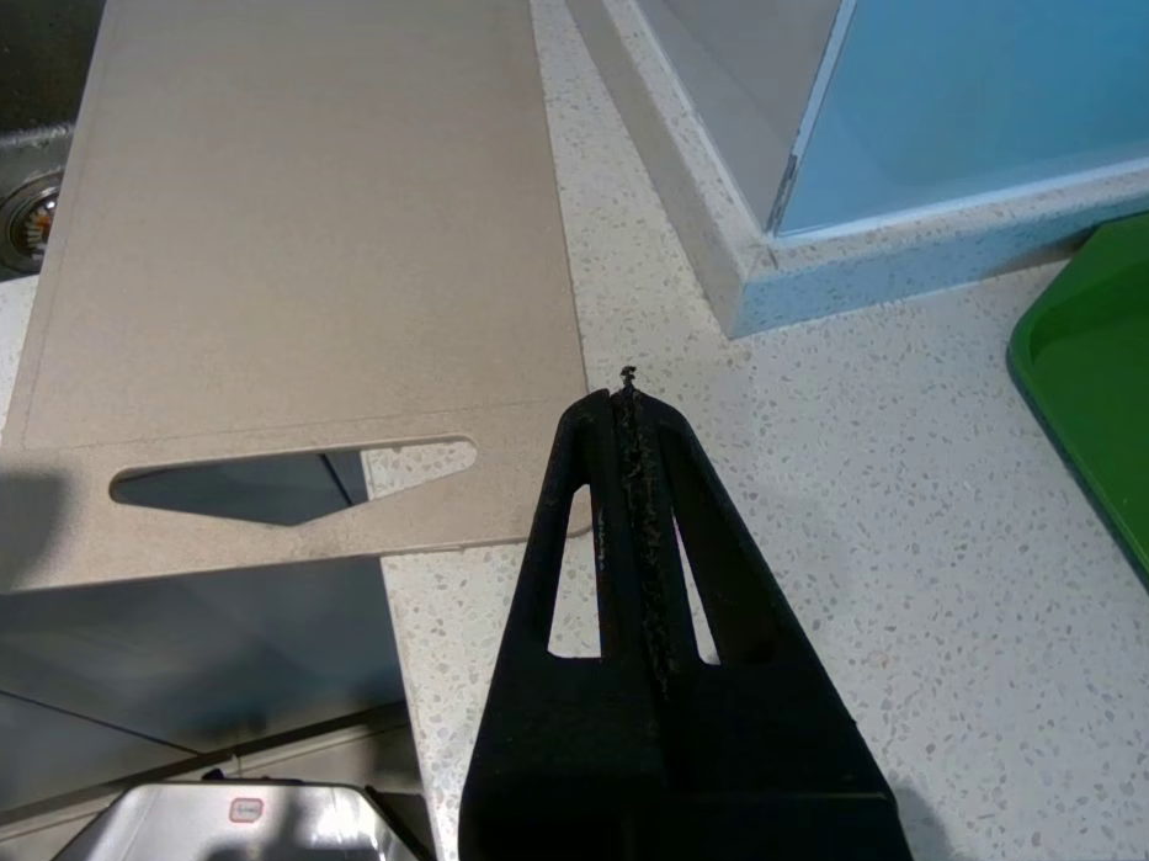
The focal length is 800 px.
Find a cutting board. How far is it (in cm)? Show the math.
Pixel: (309, 297)
Edge pixels: (37, 296), (572, 296)
Apparent size = 572 - 37 = 535 px
Actual size ≈ 22.9 cm
Distance from the camera = focal length · actual size / apparent size = 800 · 22.9 / 535 = 34.2 cm
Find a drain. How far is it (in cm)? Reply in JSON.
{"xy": [25, 213], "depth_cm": 66.8}
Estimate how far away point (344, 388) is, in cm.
31.5
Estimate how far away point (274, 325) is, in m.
0.327
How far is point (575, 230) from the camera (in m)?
0.366
